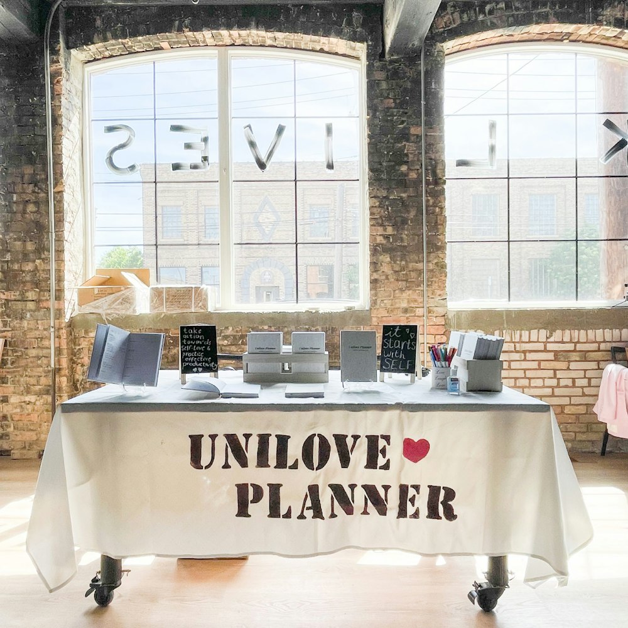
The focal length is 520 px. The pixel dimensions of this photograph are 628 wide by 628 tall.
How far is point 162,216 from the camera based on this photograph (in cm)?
430

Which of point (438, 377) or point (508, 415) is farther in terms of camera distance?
point (438, 377)

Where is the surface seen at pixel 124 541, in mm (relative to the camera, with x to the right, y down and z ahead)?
(-714, 856, 1954)

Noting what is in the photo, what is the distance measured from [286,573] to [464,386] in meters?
1.13

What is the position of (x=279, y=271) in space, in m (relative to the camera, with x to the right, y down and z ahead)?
(-0.28, -0.35, 4.28)

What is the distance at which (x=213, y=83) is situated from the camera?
14.1ft

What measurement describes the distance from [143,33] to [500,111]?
2915 millimetres

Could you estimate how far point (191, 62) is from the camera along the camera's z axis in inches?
170

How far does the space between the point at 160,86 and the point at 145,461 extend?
3455 millimetres

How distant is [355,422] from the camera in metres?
1.97

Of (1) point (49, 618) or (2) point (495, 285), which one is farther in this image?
(2) point (495, 285)

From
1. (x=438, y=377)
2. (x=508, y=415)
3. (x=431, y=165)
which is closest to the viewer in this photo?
(x=508, y=415)

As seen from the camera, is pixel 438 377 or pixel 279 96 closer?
pixel 438 377

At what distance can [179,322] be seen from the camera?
13.3 feet

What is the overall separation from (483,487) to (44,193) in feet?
12.3

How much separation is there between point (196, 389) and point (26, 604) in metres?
1.09

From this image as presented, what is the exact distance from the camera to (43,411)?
399 cm

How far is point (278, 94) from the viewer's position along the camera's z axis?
4.30 meters

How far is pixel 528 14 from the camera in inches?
156

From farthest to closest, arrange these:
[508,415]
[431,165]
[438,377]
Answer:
[431,165]
[438,377]
[508,415]

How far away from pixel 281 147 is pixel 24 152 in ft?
6.53

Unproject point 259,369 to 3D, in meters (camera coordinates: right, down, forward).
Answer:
(-0.25, 0.26, 2.40)

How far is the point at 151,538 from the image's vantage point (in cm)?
196
